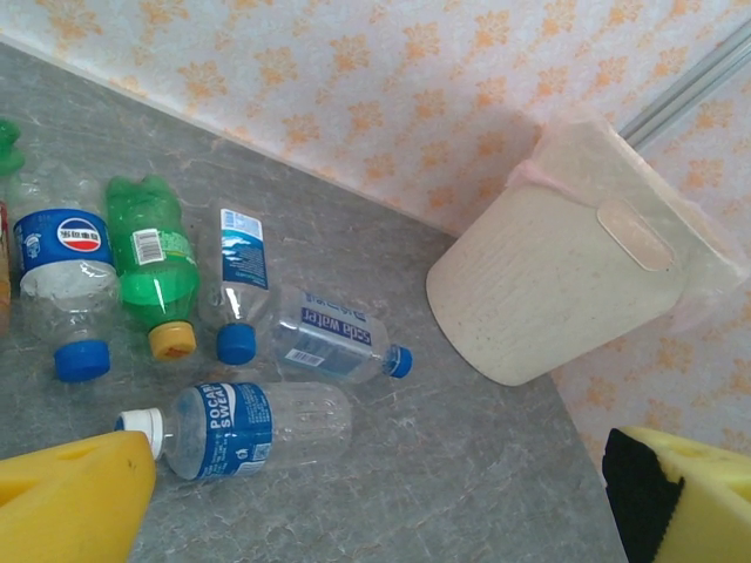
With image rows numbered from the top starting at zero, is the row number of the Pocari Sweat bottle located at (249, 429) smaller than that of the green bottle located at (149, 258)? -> no
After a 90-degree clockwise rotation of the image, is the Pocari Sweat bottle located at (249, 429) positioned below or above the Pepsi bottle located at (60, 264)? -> below
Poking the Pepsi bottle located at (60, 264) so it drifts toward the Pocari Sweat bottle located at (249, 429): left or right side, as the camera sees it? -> left
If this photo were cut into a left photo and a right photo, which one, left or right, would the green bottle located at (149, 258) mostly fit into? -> left
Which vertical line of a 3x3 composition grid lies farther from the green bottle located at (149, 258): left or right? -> right
